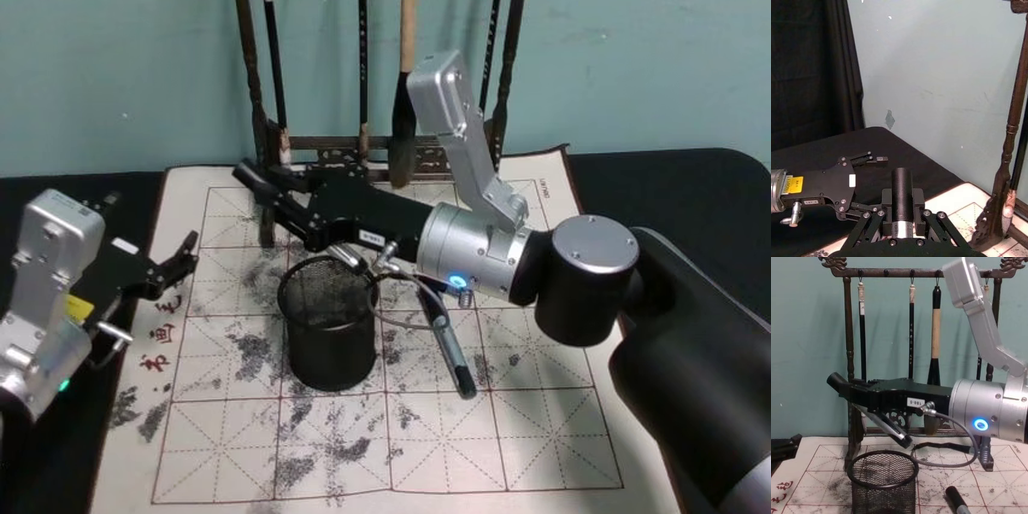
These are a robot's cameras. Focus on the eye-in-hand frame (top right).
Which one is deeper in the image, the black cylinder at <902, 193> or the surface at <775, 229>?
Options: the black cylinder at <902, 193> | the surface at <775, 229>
the surface at <775, 229>
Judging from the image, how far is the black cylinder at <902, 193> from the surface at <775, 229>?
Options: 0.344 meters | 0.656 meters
0.344 meters
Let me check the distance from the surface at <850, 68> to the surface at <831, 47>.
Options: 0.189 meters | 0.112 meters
0.112 meters
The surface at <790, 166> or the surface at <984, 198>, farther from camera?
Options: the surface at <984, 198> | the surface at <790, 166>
the surface at <790, 166>
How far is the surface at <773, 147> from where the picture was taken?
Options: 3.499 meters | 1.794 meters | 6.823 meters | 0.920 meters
0.920 meters
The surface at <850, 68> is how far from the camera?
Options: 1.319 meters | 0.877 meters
0.877 meters
